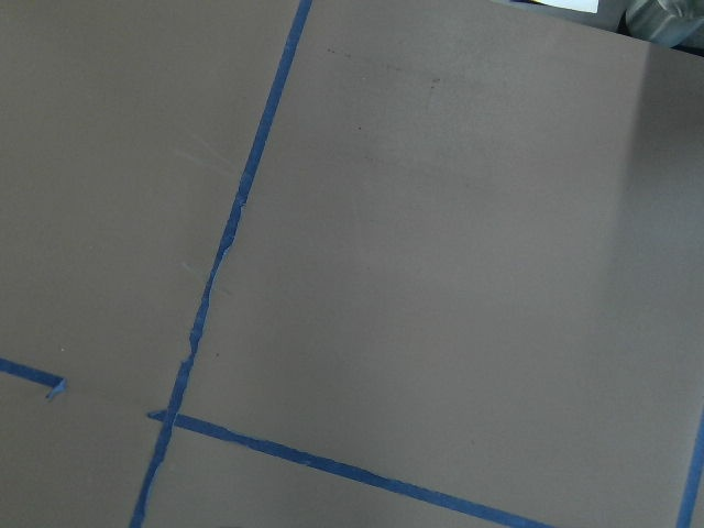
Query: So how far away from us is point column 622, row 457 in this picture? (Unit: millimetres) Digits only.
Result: 388
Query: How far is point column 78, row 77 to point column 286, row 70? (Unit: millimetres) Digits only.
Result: 176
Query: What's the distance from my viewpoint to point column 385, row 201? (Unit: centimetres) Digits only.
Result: 41.1
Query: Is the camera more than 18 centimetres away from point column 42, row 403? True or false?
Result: true
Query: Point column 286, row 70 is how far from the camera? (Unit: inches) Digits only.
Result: 16.7
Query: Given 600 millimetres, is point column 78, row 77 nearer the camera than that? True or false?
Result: true
